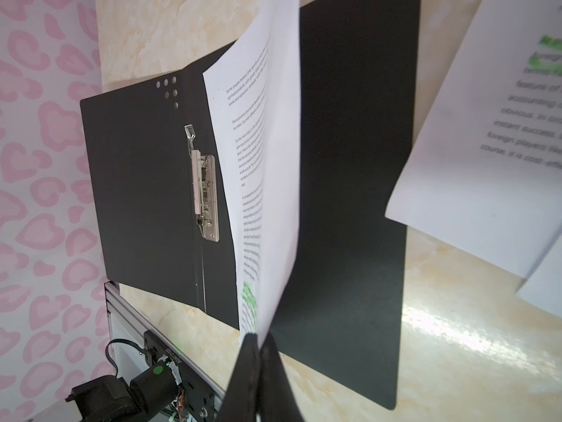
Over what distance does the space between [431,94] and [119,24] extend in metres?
0.467

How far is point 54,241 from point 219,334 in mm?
444

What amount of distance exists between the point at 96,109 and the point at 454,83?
462mm

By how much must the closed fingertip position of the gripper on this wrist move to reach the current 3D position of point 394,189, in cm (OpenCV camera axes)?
(9.1, -6.5, 8.6)

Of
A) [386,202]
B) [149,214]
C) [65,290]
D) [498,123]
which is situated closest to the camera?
[498,123]

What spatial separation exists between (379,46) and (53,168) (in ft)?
1.999

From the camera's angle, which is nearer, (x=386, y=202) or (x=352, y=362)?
(x=386, y=202)

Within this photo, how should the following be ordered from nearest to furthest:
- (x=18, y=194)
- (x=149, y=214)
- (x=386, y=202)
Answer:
(x=386, y=202) < (x=149, y=214) < (x=18, y=194)

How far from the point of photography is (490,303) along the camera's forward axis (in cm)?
16.1

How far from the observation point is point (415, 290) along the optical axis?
182 mm

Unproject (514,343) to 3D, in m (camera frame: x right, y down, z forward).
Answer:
(0.139, 0.074, 0.157)

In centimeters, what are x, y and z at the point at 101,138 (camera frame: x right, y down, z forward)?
(-30.0, -11.4, 36.5)

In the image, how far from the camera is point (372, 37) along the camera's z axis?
17.4 cm

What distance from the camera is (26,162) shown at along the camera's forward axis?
41.1 cm

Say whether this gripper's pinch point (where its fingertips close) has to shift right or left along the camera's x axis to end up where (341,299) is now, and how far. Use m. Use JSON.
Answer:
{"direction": "right", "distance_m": 0.063}

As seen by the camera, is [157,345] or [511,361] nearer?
[511,361]

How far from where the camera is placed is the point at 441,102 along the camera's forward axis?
0.523 feet

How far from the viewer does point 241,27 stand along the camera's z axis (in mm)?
233

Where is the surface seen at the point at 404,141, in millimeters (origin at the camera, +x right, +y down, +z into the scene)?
(84, -45, 173)

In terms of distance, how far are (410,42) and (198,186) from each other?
0.788 ft

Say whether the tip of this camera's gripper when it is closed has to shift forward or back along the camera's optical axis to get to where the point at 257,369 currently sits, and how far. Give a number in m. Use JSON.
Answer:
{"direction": "back", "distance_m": 0.021}

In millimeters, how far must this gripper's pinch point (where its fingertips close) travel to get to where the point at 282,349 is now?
188

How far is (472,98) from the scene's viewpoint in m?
0.152

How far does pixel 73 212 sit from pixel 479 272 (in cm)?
67.4

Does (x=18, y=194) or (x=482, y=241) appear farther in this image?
(x=18, y=194)

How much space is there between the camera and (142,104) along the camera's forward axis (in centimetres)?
32.4

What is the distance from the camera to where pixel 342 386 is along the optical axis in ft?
0.741
